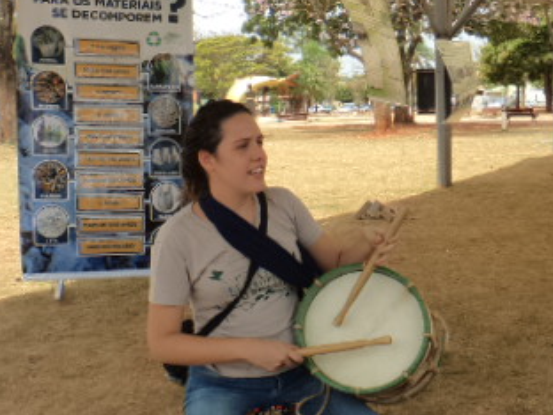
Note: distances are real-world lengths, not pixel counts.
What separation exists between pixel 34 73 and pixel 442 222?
14.2 ft

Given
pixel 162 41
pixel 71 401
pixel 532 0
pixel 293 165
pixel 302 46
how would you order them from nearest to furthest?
pixel 71 401
pixel 162 41
pixel 532 0
pixel 293 165
pixel 302 46

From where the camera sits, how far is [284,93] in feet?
202

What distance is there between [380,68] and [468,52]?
382cm

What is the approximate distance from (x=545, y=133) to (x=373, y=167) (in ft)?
33.4

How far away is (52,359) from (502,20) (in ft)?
77.9

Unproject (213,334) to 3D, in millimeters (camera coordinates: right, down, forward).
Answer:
(-203, 416, 2468)

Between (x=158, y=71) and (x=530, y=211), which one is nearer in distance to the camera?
(x=158, y=71)

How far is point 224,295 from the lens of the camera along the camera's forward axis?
2463mm

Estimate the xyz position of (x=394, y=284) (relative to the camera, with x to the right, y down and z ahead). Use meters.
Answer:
(0.39, 0.25, 2.43)

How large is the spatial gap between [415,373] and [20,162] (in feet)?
9.54

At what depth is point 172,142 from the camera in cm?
444

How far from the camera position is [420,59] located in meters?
28.4

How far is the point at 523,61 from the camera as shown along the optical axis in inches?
1271

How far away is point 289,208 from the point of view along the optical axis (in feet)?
8.75

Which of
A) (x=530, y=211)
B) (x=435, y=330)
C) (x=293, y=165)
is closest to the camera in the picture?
(x=435, y=330)

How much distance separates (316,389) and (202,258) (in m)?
0.60

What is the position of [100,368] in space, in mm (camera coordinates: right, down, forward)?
(-890, 816, 3870)

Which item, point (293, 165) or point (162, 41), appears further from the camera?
point (293, 165)

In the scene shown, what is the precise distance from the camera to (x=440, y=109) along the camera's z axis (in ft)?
30.4

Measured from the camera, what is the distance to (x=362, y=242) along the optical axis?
101 inches

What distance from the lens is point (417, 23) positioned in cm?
2445
